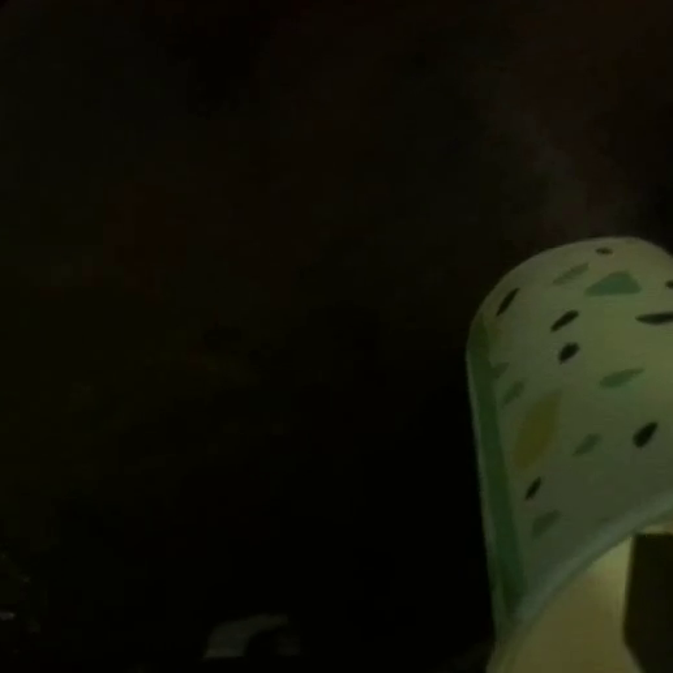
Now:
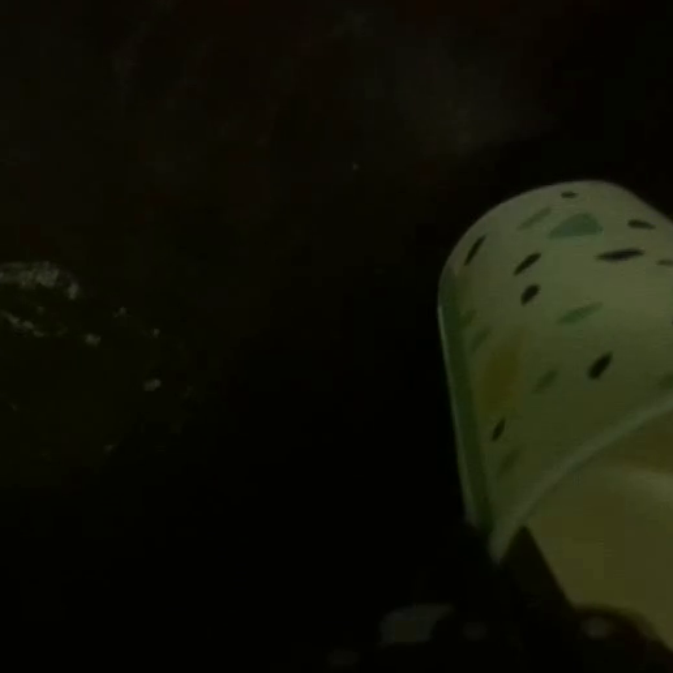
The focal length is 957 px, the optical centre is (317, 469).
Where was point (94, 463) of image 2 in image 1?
out of view
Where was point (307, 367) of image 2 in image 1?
[147, 642]
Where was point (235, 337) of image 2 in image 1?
[93, 603]
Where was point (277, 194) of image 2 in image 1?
[170, 518]
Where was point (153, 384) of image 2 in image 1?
[7, 615]
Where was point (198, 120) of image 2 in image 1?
[125, 449]
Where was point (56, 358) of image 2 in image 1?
out of view
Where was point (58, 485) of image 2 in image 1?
out of view
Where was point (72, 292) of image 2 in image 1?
out of view
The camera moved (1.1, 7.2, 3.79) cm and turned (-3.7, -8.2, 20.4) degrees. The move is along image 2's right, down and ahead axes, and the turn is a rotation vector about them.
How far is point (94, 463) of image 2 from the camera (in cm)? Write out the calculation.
Same point in image 1: out of view, so can't triangulate
Depth by eye ≈ 27.8 cm
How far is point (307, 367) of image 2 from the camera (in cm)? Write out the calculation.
Same point in image 1: (147, 642)
Lens distortion: small
Corrected for the turn = (147, 642) rotated by (3.7, 8.2, -20.4) degrees = (342, 602)
Disparity in y = 602 - 367 = 235 px
Pixels from centre = 602 - 469 = 133 px
Depth = (focal length × move down - pixels from centre × move ahead) / disparity = (957 × 7.2 - 133 × 3.79) / 235 = (6890.4 - 504.07) / 235 = 6386.33 / 235 = 27.2 cm
